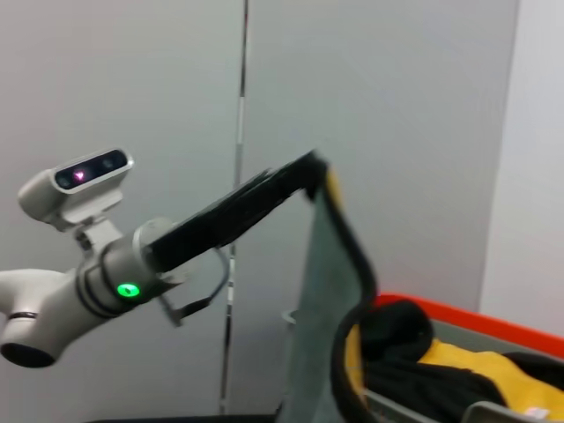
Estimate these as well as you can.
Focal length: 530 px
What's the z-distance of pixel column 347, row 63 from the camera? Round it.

76 cm

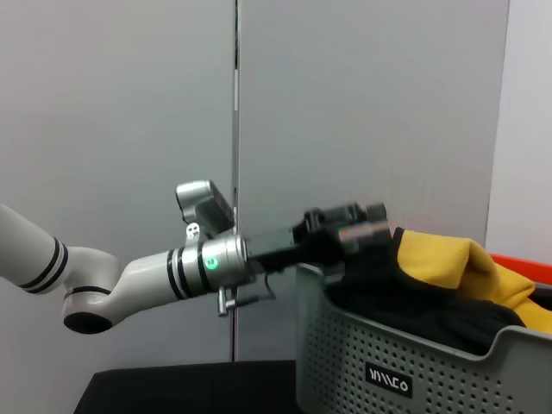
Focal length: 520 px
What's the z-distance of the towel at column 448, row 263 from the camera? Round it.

52 cm

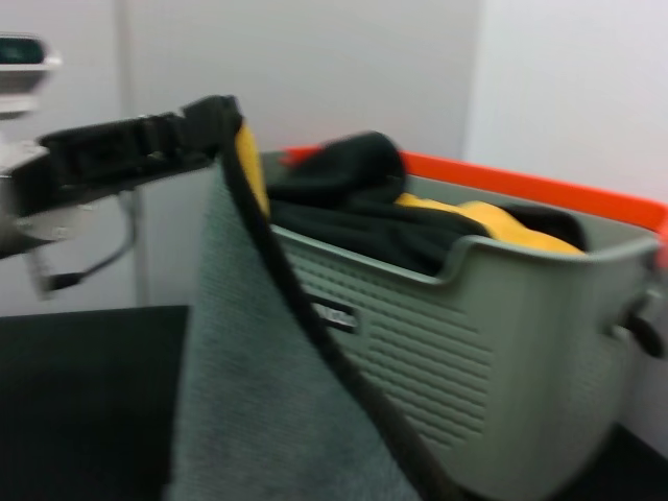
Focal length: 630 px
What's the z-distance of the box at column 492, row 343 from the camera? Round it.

42 cm

